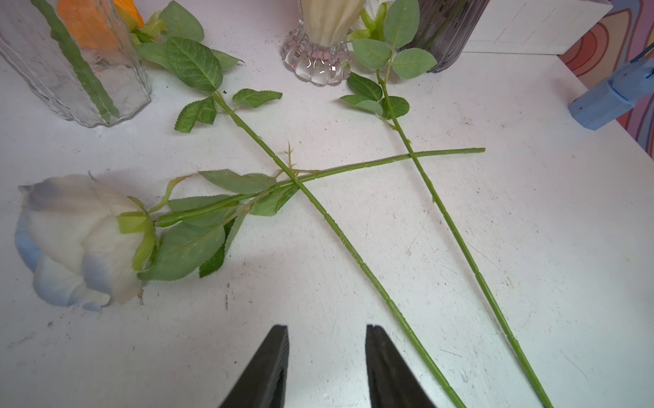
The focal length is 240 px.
camera to the spot at pixel (x=42, y=45) distance pls
In mm, please. Return JSON.
=> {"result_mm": 145}
which is deeper the spot at pixel (x=280, y=111) or the spot at pixel (x=162, y=189)
Return JSON.
=> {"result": "spot at pixel (x=280, y=111)"}
Distance of the spot at pixel (x=259, y=51) from the lens (mm)? Return JSON.
=> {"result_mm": 291}
Depth of the spot at pixel (x=488, y=139) from the viewer (mm)? Return JSON.
=> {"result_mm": 331}
What distance is the spot at pixel (x=59, y=374) from the camera at (mm)? Return JSON.
=> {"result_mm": 136}
the depth at the spot at pixel (x=400, y=205) (mm)? Return JSON.
=> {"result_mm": 246}
Give an estimate of the distance between the spot at pixel (x=42, y=45) and the spot at pixel (x=280, y=111). In mm, please. Return JSON.
=> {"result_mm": 169}
Tell me the distance between the spot at pixel (x=162, y=189) and the spot at pixel (x=59, y=374). In mm, please. Return JSON.
=> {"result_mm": 120}
